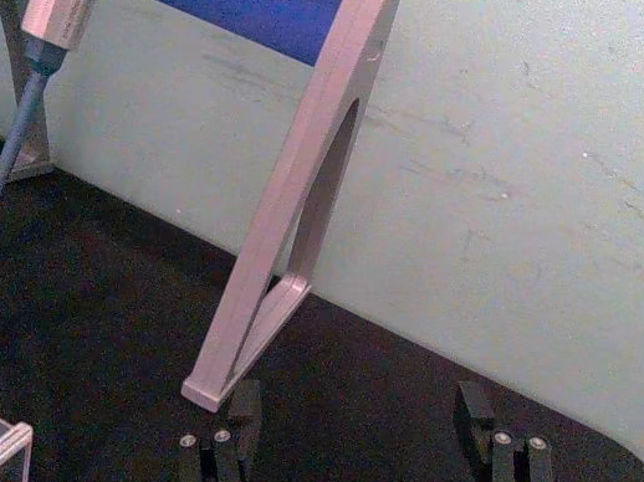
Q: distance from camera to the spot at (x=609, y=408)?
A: Around 40.9 cm.
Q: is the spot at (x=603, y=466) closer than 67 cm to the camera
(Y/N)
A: Y.
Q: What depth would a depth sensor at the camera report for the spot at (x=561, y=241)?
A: About 38.0 cm from the camera.
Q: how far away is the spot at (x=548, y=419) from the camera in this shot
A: 40.3 cm from the camera.
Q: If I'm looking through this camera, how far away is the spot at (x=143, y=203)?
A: I'd say 48.7 cm.
